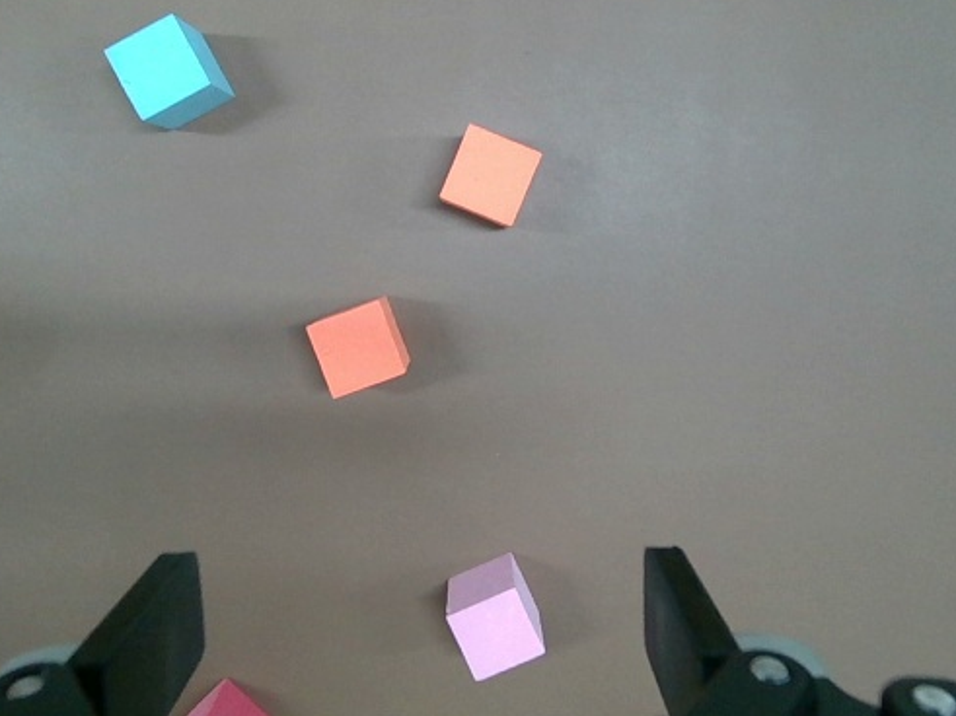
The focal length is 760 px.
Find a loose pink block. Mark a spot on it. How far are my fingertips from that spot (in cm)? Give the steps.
Where the fingertips would meet: at (423, 559), depth ≈ 16.4 cm
Loose pink block: at (493, 615), depth ≈ 58.3 cm
Forward = object depth - fingertip depth = 58.3 - 16.4 = 41.9 cm
Right of the fingertips ≈ 2.6 cm
Down from the fingertips ≈ 19.7 cm
Distance = √(forward² + right² + down²) = √(41.9² + 2.6² + 19.7²) = 46.4 cm
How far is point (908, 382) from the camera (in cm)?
63.6
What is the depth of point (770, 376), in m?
0.635
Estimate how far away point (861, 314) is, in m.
0.632
